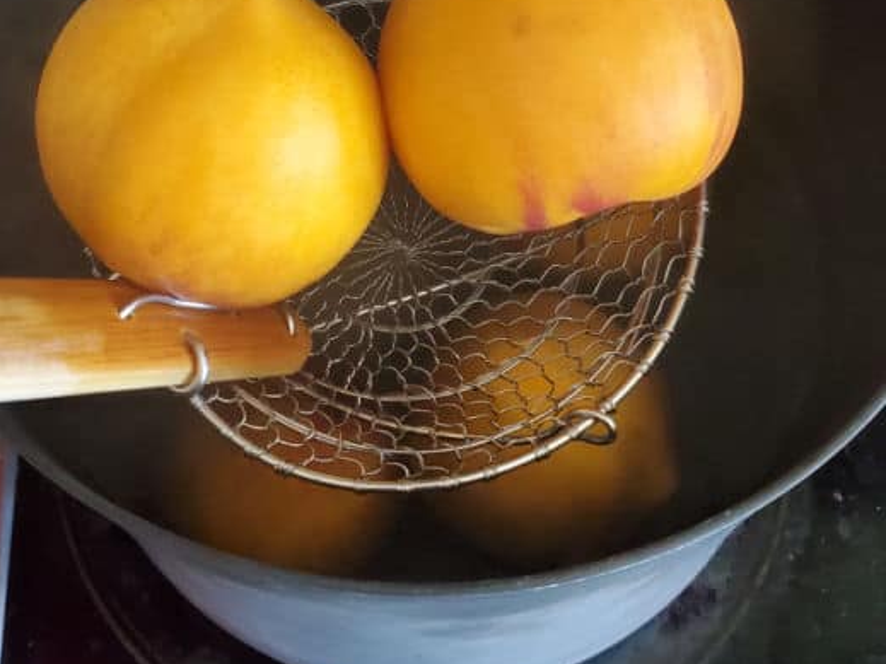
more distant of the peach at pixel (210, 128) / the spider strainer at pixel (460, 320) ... spider strainer
